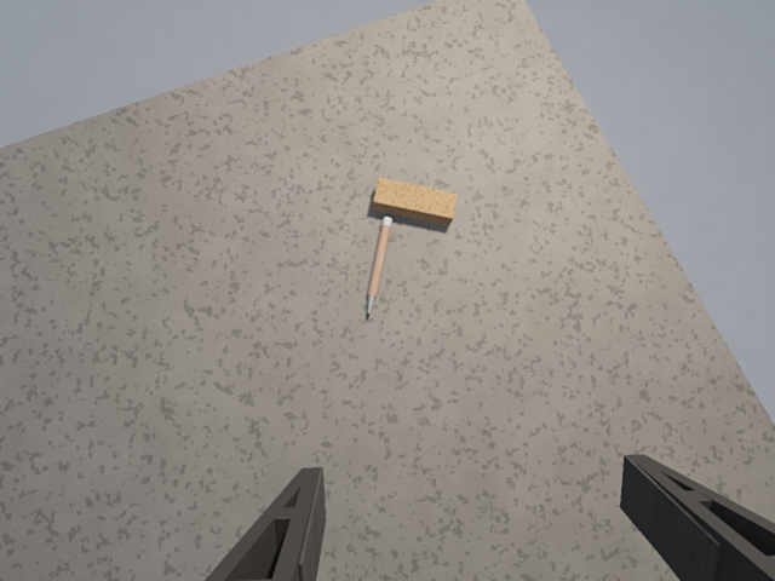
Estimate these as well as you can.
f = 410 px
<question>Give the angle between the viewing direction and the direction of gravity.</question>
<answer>About 12 degrees.</answer>
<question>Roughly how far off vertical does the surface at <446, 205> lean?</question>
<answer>About 90 degrees.</answer>
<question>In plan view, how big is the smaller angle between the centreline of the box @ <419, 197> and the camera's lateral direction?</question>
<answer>About 12 degrees.</answer>
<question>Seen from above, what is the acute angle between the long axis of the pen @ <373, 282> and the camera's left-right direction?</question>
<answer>About 79 degrees.</answer>
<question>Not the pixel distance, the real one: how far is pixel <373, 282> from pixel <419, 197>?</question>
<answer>About 10 centimeters.</answer>
